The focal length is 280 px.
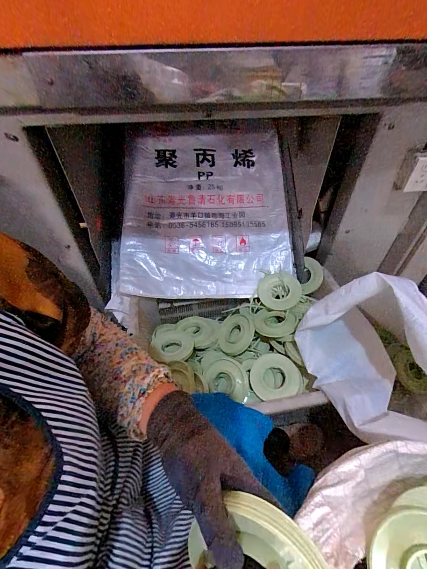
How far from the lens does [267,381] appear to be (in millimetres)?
804

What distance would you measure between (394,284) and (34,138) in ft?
2.584

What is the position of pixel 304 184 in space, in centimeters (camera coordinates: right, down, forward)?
(33.4, -36.5, 100.9)

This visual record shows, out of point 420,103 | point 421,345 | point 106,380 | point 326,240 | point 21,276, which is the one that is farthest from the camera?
point 326,240

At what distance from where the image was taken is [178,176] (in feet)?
3.118

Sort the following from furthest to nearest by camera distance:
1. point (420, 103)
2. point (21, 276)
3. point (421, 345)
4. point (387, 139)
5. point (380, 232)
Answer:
point (380, 232), point (387, 139), point (420, 103), point (421, 345), point (21, 276)

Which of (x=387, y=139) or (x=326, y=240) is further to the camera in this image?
(x=326, y=240)

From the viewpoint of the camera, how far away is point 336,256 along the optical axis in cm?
89.0

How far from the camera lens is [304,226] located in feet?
2.951

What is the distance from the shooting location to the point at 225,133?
38.02 inches

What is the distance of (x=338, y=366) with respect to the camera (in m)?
0.700

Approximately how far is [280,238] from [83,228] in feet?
2.001

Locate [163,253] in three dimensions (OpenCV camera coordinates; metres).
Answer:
(-0.165, -0.101, 0.914)

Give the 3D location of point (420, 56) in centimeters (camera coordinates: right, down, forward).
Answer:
(32.6, -35.9, 43.4)

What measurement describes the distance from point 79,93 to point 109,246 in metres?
0.466

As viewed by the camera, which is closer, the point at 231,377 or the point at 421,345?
the point at 421,345

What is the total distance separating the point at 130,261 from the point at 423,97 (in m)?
0.809

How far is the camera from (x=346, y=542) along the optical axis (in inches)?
13.12

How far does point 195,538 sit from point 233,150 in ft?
3.312

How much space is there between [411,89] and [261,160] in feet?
1.690

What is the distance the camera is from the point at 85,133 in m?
0.586

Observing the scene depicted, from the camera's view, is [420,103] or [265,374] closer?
[420,103]

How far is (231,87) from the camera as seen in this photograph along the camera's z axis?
477mm
